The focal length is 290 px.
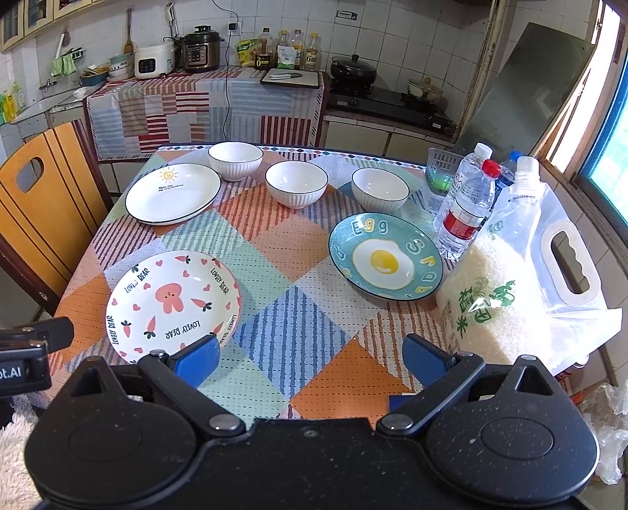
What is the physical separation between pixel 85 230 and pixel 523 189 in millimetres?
883

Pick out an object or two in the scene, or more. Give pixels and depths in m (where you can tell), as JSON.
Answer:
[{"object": "rice bag", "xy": [510, 298], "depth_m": 0.281}, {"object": "egg plate stand water bottles", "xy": [467, 208]}, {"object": "teal egg plate", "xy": [386, 257], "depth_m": 0.500}]

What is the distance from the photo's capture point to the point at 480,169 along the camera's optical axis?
433 millimetres

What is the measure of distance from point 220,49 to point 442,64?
52.59 inches

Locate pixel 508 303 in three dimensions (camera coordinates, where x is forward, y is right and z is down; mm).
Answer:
(281, 225, 35)

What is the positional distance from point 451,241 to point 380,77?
4.887 feet

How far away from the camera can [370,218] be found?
0.53 meters

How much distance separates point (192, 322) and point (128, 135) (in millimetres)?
1506

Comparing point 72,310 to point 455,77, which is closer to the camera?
point 72,310

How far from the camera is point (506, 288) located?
0.29 meters

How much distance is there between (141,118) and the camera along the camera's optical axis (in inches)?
48.20

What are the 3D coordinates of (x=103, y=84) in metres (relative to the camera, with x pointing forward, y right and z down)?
(1.179, -1.282, -1.152)

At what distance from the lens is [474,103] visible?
1020 millimetres

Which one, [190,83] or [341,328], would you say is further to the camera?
[190,83]

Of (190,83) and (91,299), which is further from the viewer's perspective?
(190,83)

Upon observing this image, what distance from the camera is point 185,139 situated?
135.2 cm

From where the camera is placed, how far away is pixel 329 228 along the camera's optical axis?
21.30 inches

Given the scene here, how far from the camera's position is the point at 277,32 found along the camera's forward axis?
4.085 feet
